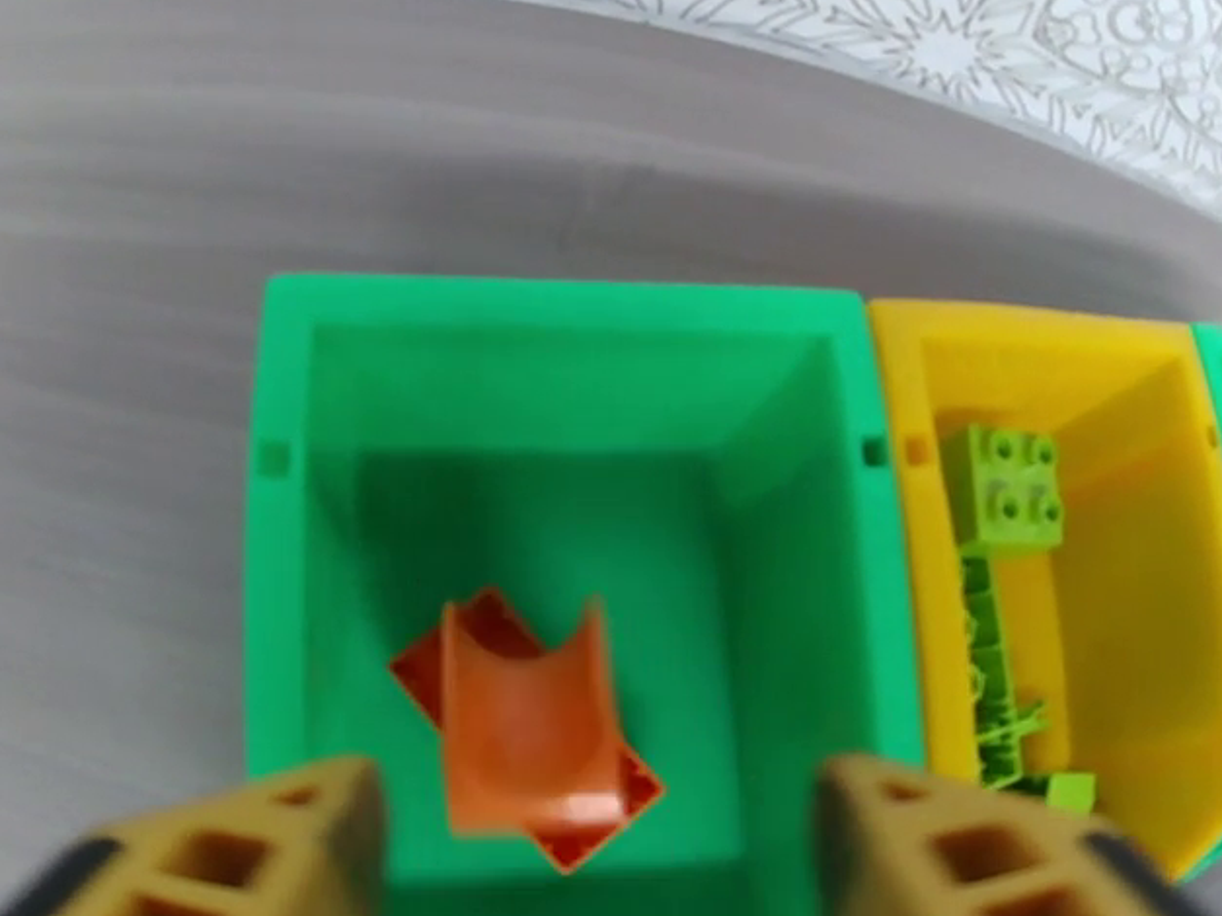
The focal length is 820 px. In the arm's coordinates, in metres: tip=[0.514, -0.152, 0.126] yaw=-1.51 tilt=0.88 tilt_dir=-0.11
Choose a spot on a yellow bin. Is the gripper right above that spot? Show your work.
Yellow bin: pixel (1127, 622)
Where the gripper would land: (529, 773)
Offset right in the image ~ 0.183 m
Offset up in the image ~ 0.025 m
Image right, in the arm's axes = (cos(yaw), sin(yaw)) = (cos(-1.51), sin(-1.51)) = (0.061, -0.998)
Image up, in the arm's axes = (-sin(yaw), cos(yaw)) = (0.998, 0.061)
Move = offset right * image right + offset up * image up = 0.183 * (0.061, -0.998) + 0.025 * (0.998, 0.061) = (0.036, -0.181) m
New position = tip + move = (0.514, -0.152) + (0.036, -0.181) = (0.550, -0.333) m
Distance to move = sqrt(0.036**2 + (-0.181)**2) = 0.185 m
Lined up (within 0.02 m)? 0.185 >= 0.02, so no
